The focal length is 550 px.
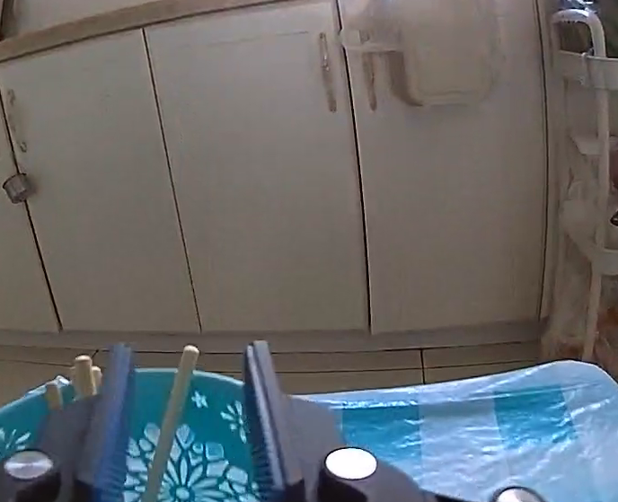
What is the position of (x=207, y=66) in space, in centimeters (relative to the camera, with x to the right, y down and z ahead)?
(-17.9, -34.3, 97.3)

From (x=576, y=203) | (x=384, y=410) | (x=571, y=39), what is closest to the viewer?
(x=384, y=410)

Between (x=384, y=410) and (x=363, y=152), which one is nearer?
(x=384, y=410)

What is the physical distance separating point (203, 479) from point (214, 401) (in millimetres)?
36

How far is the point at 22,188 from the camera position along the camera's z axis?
1083mm

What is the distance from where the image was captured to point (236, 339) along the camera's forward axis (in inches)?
47.60

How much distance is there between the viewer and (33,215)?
1133mm

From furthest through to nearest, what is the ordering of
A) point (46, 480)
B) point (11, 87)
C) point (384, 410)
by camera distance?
point (11, 87) → point (384, 410) → point (46, 480)

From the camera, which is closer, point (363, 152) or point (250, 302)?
point (363, 152)

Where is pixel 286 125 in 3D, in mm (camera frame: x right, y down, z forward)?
(-39, -231, 1003)

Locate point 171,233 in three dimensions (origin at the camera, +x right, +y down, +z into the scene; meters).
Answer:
(-0.284, -0.035, 1.119)

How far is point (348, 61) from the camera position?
941mm

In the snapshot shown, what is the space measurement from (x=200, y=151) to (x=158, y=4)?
0.298m

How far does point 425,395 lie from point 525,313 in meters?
0.798

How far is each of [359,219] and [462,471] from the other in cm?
75.7

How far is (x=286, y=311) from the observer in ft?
3.817

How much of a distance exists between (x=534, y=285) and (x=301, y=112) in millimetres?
584

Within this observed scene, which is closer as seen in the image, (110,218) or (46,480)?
(46,480)

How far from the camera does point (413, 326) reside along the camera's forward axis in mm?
1144

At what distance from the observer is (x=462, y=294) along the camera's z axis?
109.9 cm

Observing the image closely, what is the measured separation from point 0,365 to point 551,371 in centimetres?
130.9

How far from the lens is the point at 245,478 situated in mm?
192

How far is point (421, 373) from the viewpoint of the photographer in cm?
110.9
